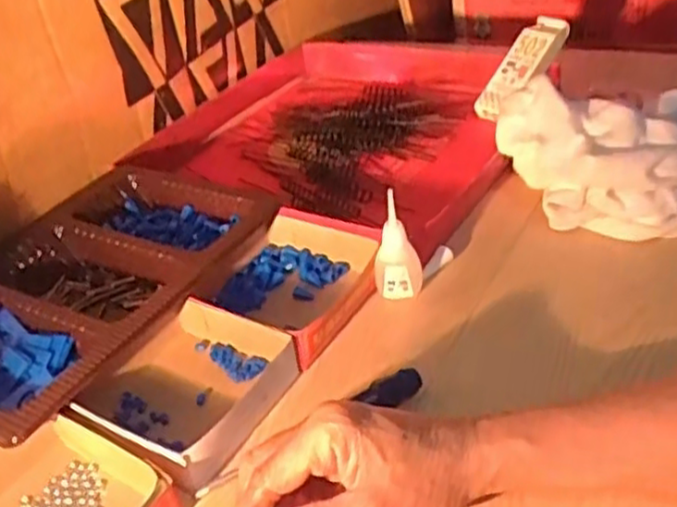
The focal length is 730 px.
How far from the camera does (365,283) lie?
0.558 metres

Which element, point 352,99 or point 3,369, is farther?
point 352,99

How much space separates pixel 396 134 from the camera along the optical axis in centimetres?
72.1

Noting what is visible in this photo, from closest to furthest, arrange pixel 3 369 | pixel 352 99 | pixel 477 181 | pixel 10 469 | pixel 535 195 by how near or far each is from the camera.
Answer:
pixel 10 469 < pixel 3 369 < pixel 535 195 < pixel 477 181 < pixel 352 99

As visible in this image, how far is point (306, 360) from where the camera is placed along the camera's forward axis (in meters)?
0.501

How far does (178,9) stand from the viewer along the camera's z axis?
2.374 ft

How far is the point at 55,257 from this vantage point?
61.7 centimetres

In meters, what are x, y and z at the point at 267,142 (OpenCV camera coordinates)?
(-0.074, -0.117, 0.762)

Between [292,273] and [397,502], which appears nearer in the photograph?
[397,502]

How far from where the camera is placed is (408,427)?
383 millimetres

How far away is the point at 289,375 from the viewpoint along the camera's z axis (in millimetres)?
486

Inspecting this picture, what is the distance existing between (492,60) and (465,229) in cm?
27.0

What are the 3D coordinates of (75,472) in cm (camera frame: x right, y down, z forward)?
(-16.6, 13.8, 45.9)

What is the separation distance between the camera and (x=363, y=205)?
645mm

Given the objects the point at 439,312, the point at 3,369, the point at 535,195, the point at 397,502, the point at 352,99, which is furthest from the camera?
the point at 352,99

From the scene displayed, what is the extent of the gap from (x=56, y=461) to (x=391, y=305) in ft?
0.830

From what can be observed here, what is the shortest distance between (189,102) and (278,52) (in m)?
0.146

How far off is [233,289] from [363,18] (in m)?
0.617

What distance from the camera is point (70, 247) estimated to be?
625mm

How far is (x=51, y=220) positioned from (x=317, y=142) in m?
0.261

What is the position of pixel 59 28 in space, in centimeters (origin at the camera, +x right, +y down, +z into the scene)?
(-23.1, -18.7, 60.1)

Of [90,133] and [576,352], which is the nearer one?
[576,352]
